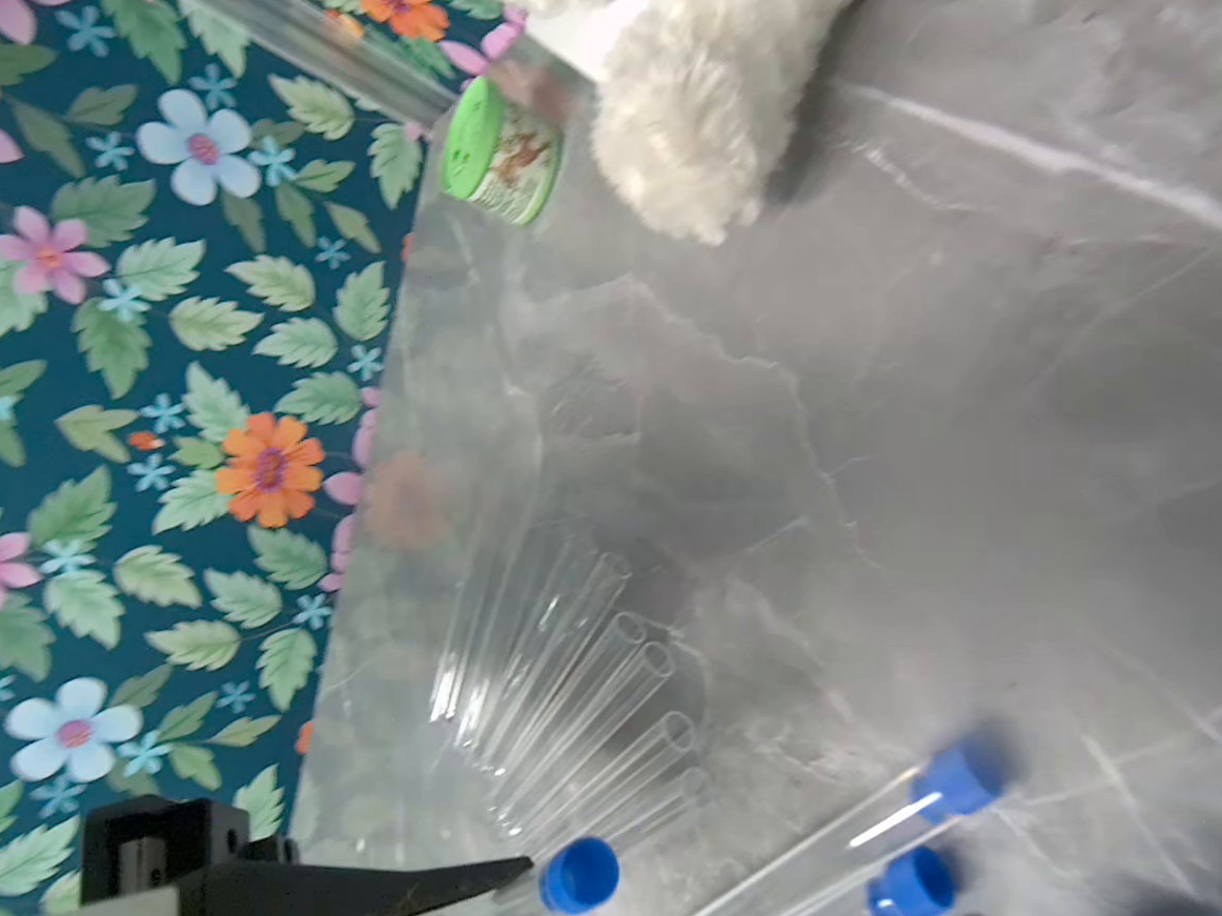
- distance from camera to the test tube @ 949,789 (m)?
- 0.172 meters.
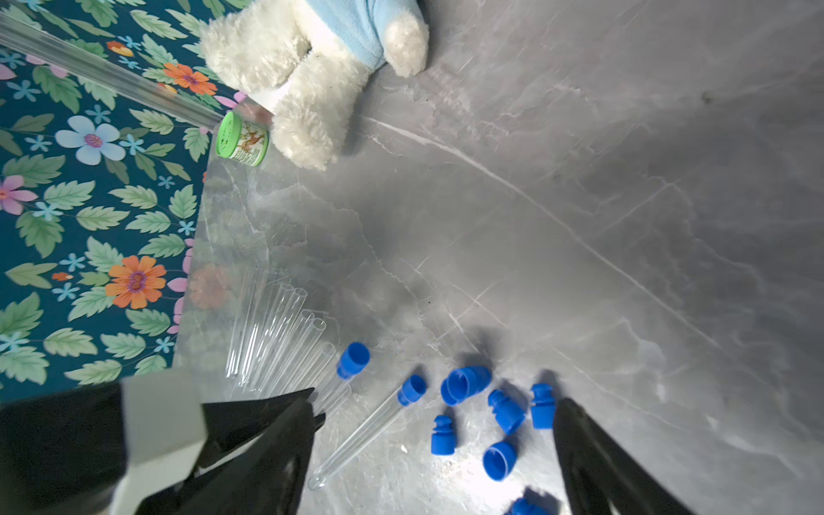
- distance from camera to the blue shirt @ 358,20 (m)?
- 0.257 meters.
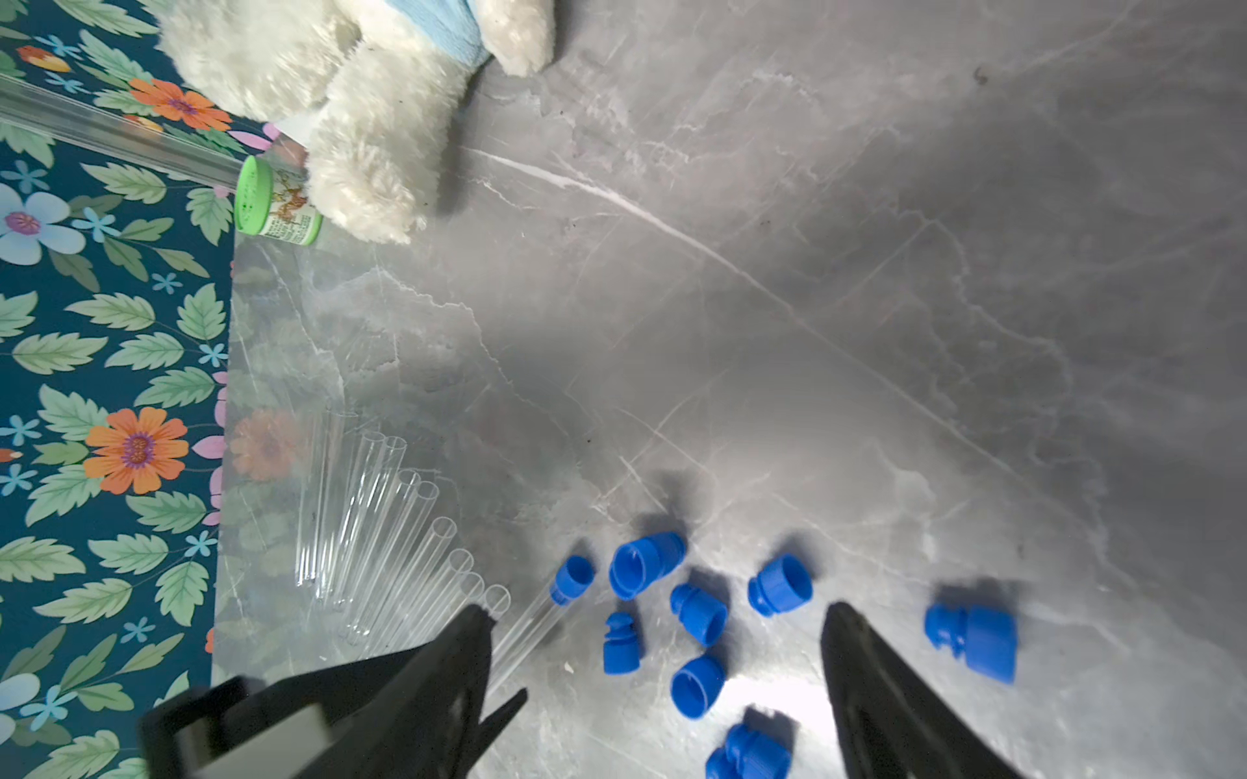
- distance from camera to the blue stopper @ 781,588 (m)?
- 0.147 meters.
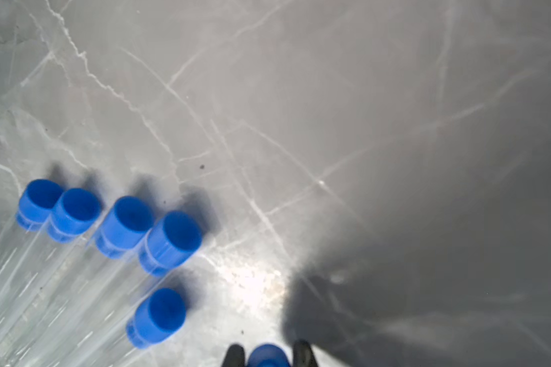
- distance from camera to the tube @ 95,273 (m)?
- 0.150 meters.
